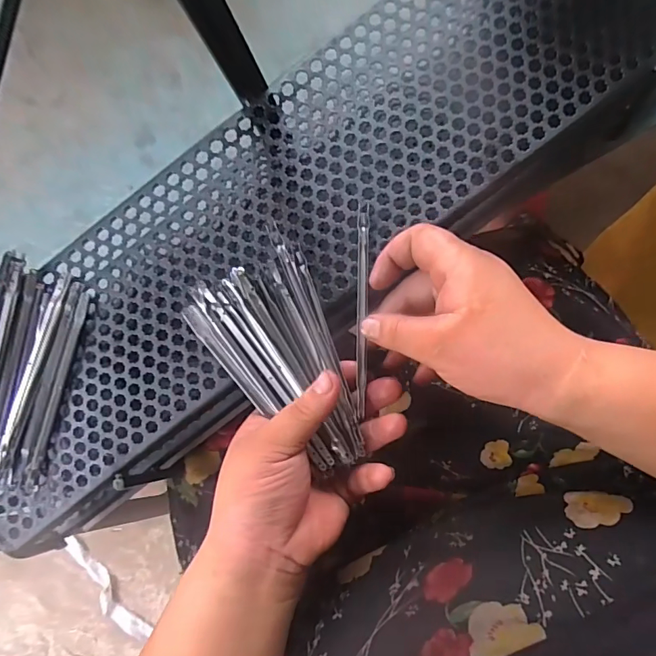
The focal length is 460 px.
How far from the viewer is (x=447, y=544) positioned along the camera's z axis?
278 millimetres

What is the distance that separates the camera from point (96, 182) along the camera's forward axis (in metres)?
0.45

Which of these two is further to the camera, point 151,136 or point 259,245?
point 151,136

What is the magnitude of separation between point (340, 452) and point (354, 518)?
3.72 inches

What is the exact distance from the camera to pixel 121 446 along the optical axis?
0.32 meters

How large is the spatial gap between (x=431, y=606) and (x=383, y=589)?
4.1 cm

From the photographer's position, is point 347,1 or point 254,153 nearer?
point 254,153

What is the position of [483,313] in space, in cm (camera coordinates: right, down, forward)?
(8.0, -0.6, 22.8)

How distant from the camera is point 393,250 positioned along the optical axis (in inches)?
10.99

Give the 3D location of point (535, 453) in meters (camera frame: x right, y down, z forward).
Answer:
(0.150, 0.091, 0.302)

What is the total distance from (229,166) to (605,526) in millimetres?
328

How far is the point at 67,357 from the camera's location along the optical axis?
1.091 feet

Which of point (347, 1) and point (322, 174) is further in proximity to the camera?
point (347, 1)

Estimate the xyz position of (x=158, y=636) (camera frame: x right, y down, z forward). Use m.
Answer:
(-0.095, 0.177, 0.255)

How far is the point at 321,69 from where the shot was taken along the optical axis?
32.8cm

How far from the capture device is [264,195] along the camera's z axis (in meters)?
0.33

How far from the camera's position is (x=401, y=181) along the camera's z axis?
0.30 meters

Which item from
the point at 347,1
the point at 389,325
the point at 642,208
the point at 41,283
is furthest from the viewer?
the point at 642,208

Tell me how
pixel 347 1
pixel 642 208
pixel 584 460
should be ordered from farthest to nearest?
pixel 642 208, pixel 347 1, pixel 584 460

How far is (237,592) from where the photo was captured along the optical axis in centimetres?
24.5

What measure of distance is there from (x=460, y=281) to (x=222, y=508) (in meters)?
0.18

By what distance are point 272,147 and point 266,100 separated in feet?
0.10

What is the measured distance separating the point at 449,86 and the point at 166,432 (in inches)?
11.31
